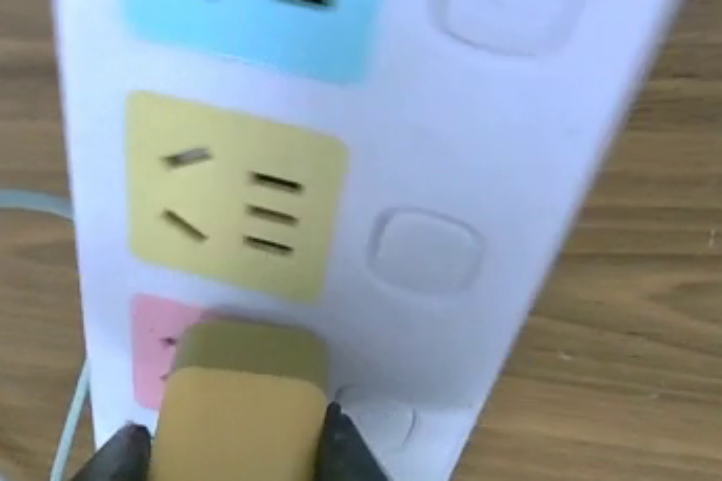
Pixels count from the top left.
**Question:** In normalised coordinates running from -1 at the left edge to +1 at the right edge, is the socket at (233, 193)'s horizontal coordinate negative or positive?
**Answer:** Negative.

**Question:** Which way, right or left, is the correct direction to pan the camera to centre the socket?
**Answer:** Left.

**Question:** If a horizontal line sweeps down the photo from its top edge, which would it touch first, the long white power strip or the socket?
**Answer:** The long white power strip.

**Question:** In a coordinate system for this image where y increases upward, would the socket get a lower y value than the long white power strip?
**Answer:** Yes.

